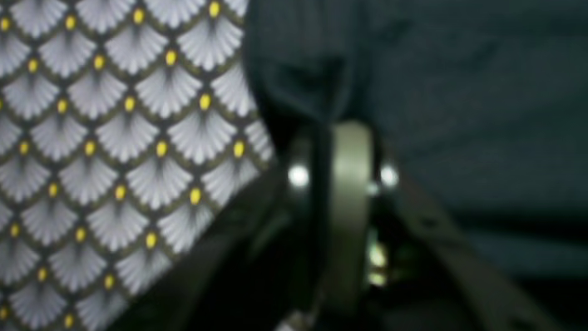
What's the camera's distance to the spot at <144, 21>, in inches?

8.4 inches

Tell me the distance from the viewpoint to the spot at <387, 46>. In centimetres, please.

15.9 centimetres

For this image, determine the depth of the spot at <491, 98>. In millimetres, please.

146 millimetres

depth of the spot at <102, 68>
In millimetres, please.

220 millimetres

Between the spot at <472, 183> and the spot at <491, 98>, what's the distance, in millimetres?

29 millimetres

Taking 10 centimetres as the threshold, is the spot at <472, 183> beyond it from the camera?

yes

